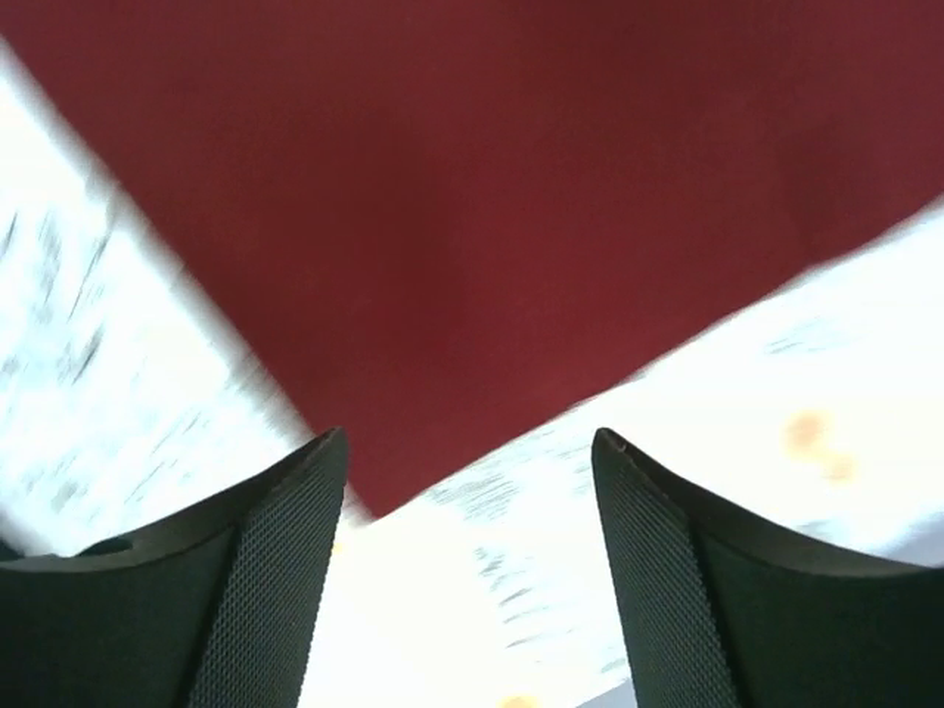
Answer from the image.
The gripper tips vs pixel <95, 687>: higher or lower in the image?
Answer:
higher
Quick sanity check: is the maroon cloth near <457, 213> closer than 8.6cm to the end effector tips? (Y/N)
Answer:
N
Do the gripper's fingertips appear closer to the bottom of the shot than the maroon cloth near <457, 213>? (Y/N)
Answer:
Y
